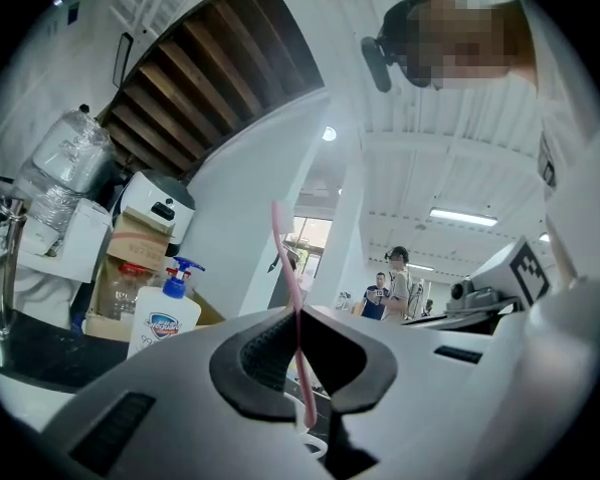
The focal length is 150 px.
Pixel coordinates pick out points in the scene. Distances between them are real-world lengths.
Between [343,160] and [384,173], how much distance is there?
0.823 meters

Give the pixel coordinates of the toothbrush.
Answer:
(287,269)

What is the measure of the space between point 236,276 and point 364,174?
5.896ft

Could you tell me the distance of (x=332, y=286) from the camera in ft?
4.383

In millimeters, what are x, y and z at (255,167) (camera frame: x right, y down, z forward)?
(-345, -570, 1086)

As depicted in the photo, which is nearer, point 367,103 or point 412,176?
point 367,103

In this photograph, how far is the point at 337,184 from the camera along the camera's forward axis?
318.1 cm

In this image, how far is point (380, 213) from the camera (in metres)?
2.961

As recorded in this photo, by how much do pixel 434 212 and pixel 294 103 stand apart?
2.401 metres

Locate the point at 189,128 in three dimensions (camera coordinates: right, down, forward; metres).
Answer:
(-1.185, -1.202, 1.173)

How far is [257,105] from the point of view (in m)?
1.193

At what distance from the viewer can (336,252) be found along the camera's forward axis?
4.750ft

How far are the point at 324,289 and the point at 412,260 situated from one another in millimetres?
4354

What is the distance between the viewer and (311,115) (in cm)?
112.6

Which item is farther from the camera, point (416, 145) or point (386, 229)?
point (386, 229)

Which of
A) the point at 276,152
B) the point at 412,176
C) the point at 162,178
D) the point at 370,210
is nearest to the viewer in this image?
the point at 162,178

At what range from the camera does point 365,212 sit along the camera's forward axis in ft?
9.894

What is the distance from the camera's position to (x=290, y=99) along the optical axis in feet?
3.844
